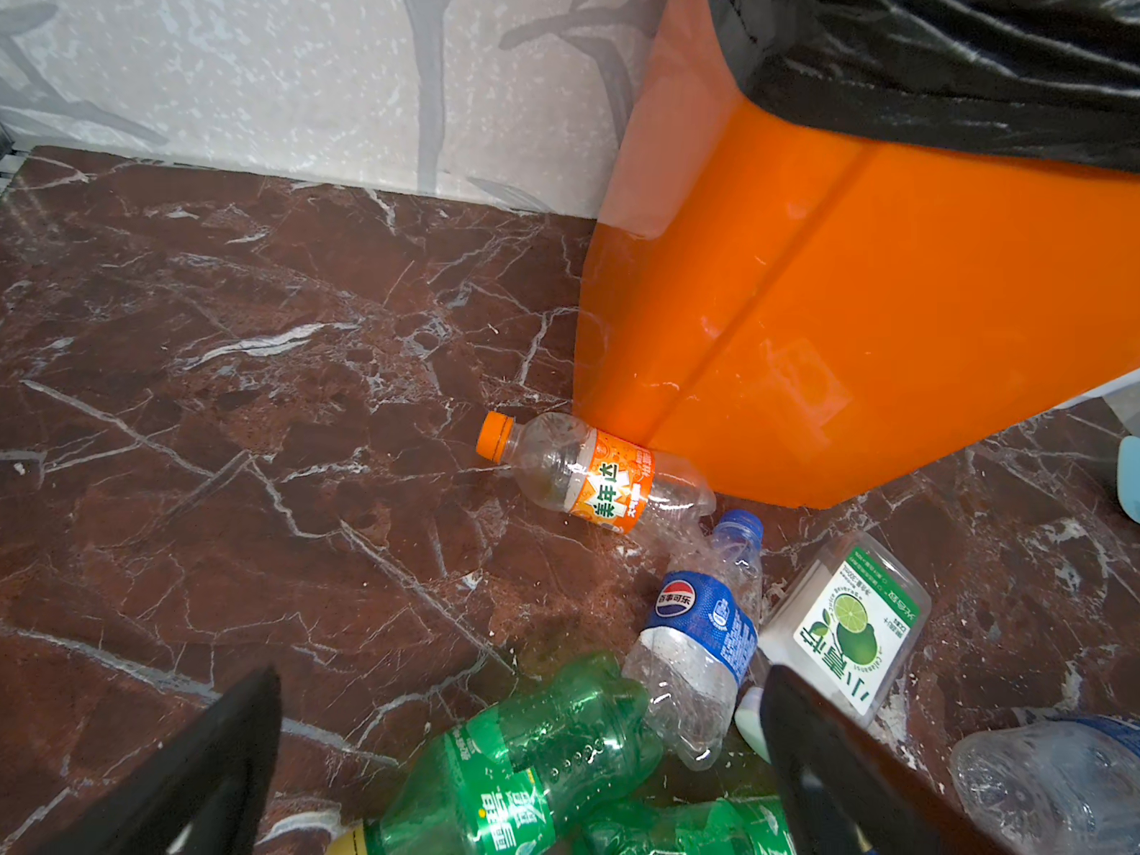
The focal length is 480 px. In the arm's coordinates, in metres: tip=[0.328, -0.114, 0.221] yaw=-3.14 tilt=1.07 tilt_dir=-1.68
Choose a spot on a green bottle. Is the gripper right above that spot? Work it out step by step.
Green bottle: at (558, 751)
Going straight down, the gripper lands at: (446, 742)
Gap right in the image ≈ 0.051 m
Gap up in the image ≈ -0.004 m
Image right, in the arm's axes = (cos(yaw), sin(yaw)) = (cos(-3.14), sin(-3.14)) = (-1.000, -0.002)
Image up, in the arm's axes = (-sin(yaw), cos(yaw)) = (0.002, -1.000)
Move = gap right * image right + gap up * image up = 0.051 * (-1.000, -0.002) + (-0.004) * (0.002, -1.000) = (-0.051, 0.004) m
New position = tip + move = (0.328, -0.114) + (-0.051, 0.004) = (0.277, -0.110) m
Distance to move = sqrt((-0.051)^2 + 0.004^2) = 0.051 m
Lined up (within 0.02 m)? 0.051 >= 0.02, so no
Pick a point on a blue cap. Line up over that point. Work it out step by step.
Blue cap: at (735, 517)
Going straight down, the gripper lands at: (446, 742)
Gap right in the image ≈ 0.197 m
Gap up in the image ≈ 0.128 m
Image right, in the arm's axes = (cos(yaw), sin(yaw)) = (cos(-3.14), sin(-3.14)) = (-1.000, -0.002)
Image up, in the arm's axes = (-sin(yaw), cos(yaw)) = (0.002, -1.000)
Move = gap right * image right + gap up * image up = 0.197 * (-1.000, -0.002) + 0.128 * (0.002, -1.000) = (-0.197, -0.128) m
New position = tip + move = (0.328, -0.114) + (-0.197, -0.128) = (0.131, -0.242) m
Distance to move = sqrt((-0.197)^2 + (-0.128)^2) = 0.235 m
Lined up before moving (within 0.02 m)? 0.235 >= 0.02, so no
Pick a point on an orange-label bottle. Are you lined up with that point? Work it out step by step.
Orange-label bottle: at (616, 484)
Going straight down, the gripper lands at: (446, 742)
Gap right in the image ≈ 0.095 m
Gap up in the image ≈ 0.128 m
Image right, in the arm's axes = (cos(yaw), sin(yaw)) = (cos(-3.14), sin(-3.14)) = (-1.000, -0.002)
Image up, in the arm's axes = (-sin(yaw), cos(yaw)) = (0.002, -1.000)
Move = gap right * image right + gap up * image up = 0.095 * (-1.000, -0.002) + 0.128 * (0.002, -1.000) = (-0.095, -0.128) m
New position = tip + move = (0.328, -0.114) + (-0.095, -0.128) = (0.233, -0.242) m
Distance to move = sqrt((-0.095)^2 + (-0.128)^2) = 0.159 m
Lined up (within 0.02 m)? 0.159 >= 0.02, so no
